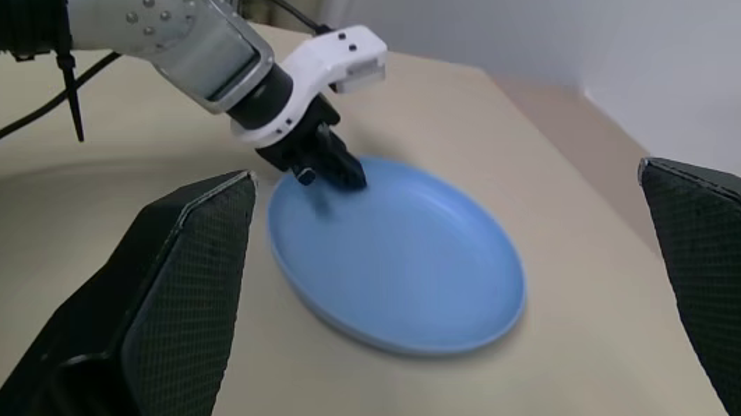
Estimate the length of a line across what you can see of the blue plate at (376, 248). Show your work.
Physical span ≈ 18.6 cm
Endpoints: (272, 196), (517, 319)
Span in the image = √((517 − 272)² + (319 − 196)²) = 274 px
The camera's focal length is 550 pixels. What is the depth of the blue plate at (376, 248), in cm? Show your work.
Depth = focal length × physical span / span in the image = 550 × 18.6 / 274 = 37.3 cm
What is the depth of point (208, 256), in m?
0.079
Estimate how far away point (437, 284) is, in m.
0.389
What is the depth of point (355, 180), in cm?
43.1
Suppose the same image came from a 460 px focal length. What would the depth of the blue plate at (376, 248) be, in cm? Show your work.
Depth = focal length × physical span / span in the image = 460 × 18.6 / 274 = 31.2 cm
